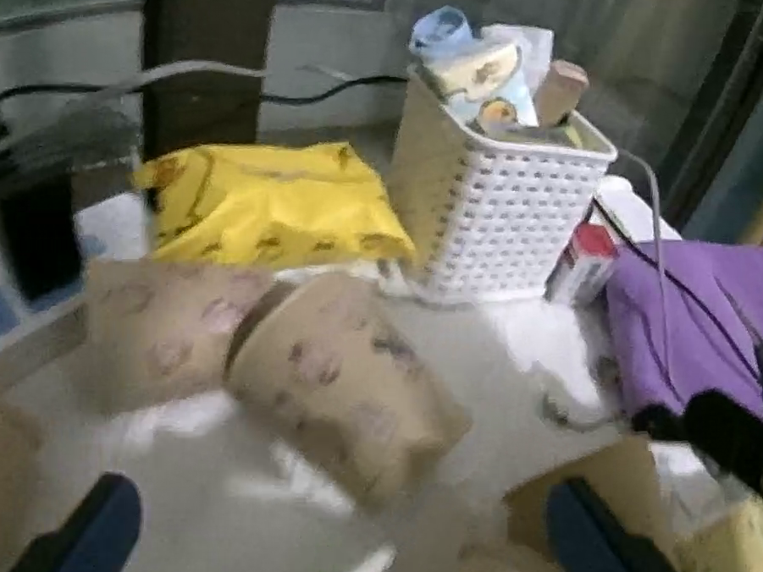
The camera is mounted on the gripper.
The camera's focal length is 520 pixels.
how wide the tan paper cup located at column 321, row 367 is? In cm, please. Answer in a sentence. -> The tan paper cup located at column 321, row 367 has a width of 5.9cm.
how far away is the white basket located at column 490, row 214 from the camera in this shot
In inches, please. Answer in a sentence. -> The white basket located at column 490, row 214 is at a depth of 10.0in.
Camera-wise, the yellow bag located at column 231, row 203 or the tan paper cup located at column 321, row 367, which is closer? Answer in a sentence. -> Looking at the yellow bag located at column 231, row 203 and the tan paper cup located at column 321, row 367, the camera sits closer to the tan paper cup.
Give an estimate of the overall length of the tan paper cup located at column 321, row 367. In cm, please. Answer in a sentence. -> End to end, the tan paper cup located at column 321, row 367 spans about 8.5cm.
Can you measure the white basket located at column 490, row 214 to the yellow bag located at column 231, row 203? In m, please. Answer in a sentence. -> A straight line from the white basket located at column 490, row 214 to the yellow bag located at column 231, row 203 would be 0.130m long.
